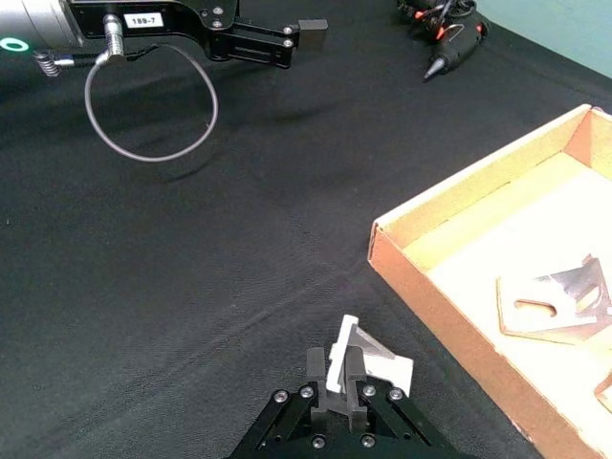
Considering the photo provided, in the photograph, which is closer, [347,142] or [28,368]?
[28,368]

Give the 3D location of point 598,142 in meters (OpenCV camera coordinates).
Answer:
(0.216, -0.065, 0.275)

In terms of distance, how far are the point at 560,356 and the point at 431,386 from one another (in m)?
0.07

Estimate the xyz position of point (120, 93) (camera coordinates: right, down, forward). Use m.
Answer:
(-0.177, -0.131, 0.358)

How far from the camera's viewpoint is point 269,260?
242 millimetres

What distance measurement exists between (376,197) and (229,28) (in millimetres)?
146

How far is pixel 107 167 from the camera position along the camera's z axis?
0.30 meters

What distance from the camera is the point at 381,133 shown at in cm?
31.9

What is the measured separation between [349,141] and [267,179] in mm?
79

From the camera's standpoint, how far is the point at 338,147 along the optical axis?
308 mm

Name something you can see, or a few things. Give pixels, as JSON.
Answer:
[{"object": "small silver angle iron", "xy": [368, 353]}]

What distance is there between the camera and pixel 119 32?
21.5 cm

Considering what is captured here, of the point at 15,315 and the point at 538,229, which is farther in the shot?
the point at 538,229

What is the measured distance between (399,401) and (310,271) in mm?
117

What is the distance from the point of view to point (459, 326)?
0.18 meters

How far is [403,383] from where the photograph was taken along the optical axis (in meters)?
0.17

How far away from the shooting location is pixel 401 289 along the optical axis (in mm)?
219

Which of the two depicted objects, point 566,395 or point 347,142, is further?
point 347,142
